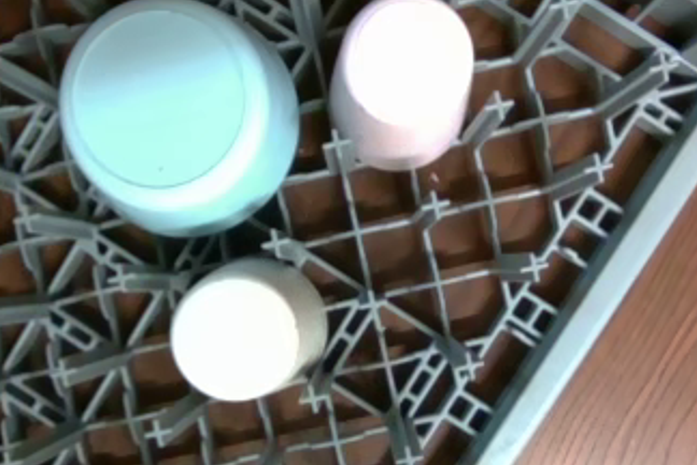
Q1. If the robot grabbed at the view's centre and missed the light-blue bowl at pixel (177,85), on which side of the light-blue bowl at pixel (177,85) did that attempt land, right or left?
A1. right

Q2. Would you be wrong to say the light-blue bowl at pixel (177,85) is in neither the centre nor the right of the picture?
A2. no

